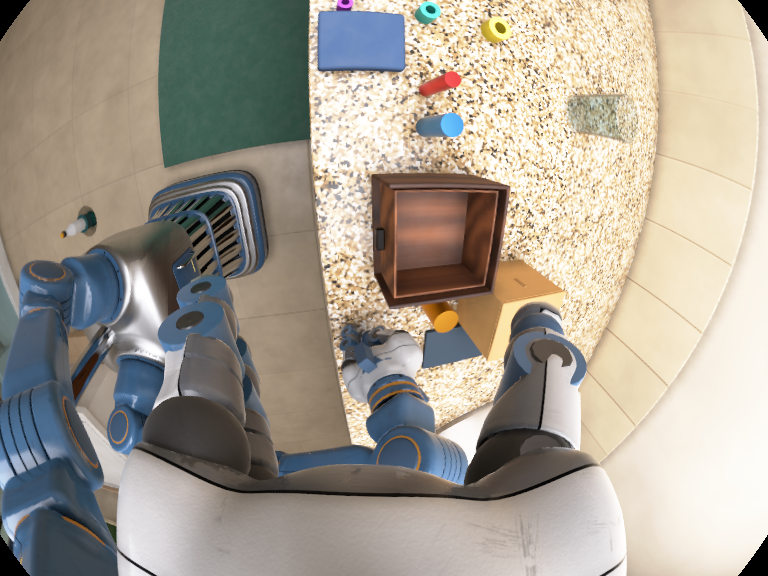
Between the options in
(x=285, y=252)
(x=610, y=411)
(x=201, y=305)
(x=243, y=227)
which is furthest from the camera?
(x=285, y=252)

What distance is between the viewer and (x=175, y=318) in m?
0.067

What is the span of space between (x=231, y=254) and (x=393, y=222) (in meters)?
0.870

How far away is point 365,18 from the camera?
0.660ft

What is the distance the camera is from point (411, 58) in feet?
0.822

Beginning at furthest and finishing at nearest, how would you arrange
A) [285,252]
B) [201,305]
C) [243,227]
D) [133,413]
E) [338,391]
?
[338,391]
[285,252]
[243,227]
[133,413]
[201,305]

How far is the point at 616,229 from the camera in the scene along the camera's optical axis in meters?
0.471

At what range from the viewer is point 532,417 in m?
0.053

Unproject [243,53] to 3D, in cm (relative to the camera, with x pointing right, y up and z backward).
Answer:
(-58.8, 98.1, -74.5)

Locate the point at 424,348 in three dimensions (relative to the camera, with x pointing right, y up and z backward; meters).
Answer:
(0.071, -0.106, -0.473)

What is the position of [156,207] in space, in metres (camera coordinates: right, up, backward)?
(-0.909, 0.321, -0.802)

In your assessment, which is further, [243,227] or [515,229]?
[243,227]

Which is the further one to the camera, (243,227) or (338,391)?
(338,391)

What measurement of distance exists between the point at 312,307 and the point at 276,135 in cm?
89.3

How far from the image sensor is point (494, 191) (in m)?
0.278

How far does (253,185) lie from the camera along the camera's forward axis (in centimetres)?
98.4

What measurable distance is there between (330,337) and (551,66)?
1570 millimetres

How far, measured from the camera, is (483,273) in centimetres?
33.6

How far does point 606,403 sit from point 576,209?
686 mm

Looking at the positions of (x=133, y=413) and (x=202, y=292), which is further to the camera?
(x=133, y=413)

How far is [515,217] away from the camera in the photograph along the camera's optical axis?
39.4 cm

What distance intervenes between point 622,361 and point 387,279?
0.799 meters

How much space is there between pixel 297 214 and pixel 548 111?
110.5cm
